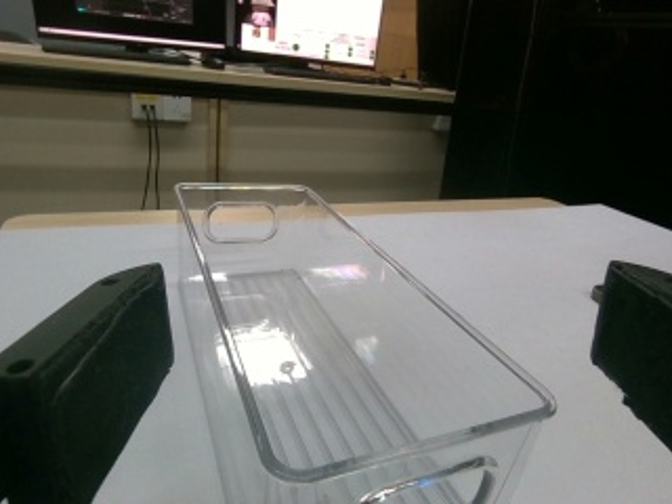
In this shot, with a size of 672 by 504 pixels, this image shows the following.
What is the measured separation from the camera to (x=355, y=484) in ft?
0.396

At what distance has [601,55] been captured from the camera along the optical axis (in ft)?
4.729

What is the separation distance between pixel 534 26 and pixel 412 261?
1.324 meters

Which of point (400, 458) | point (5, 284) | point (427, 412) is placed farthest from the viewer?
point (5, 284)

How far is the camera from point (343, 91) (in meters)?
1.290

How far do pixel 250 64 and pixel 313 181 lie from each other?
517 mm

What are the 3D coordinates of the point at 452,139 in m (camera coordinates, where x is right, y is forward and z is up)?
(0.386, 1.508, 0.373)

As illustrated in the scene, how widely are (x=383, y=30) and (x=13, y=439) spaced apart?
221.8 centimetres

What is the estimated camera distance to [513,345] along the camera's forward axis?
31.8 centimetres

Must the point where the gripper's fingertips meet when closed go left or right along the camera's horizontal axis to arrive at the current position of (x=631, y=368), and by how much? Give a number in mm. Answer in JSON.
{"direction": "right", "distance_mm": 44}

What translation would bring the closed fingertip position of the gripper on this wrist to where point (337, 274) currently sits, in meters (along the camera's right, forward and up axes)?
(-0.009, 0.190, -0.007)

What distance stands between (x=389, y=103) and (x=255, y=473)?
4.424 ft

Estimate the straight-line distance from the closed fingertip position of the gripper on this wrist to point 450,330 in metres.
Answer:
0.094

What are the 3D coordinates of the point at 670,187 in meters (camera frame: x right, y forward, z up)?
(0.959, 1.292, 0.184)

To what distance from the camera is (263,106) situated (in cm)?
155.2

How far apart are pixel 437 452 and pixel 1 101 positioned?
1468 millimetres

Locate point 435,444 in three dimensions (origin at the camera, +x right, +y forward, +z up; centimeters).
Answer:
(2.8, 12.9, -5.5)

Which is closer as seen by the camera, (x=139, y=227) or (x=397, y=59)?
(x=139, y=227)

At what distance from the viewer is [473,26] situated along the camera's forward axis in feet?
4.466

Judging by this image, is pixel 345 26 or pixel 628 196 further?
pixel 345 26

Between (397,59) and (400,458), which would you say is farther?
(397,59)

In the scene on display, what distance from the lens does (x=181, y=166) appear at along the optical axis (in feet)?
4.845

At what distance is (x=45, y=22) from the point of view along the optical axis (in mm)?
1431

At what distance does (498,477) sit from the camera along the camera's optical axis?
151mm

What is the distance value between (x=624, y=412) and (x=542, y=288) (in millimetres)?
157

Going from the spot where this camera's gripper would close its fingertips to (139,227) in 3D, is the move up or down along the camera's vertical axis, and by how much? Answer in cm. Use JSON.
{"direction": "up", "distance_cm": 3.0}

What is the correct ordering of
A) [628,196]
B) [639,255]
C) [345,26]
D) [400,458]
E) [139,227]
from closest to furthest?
[400,458], [139,227], [639,255], [628,196], [345,26]
